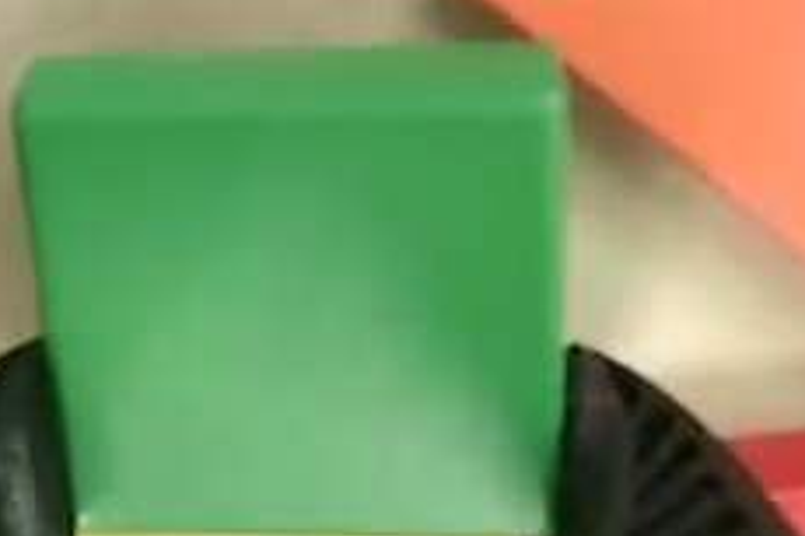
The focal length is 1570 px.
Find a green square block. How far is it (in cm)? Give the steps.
Position in the image: (299, 250)
Edges: (43, 292), (561, 292)
Size in pixels = 561 − 43 = 518 px
Real size ≈ 3.5 cm
Distance from the camera = focal length × real size ÷ size in pixels = 1570 × 3.5 ÷ 518 = 10.6 cm
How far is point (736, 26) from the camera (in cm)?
11.5
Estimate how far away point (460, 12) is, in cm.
11.9
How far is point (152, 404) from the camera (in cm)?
11.2
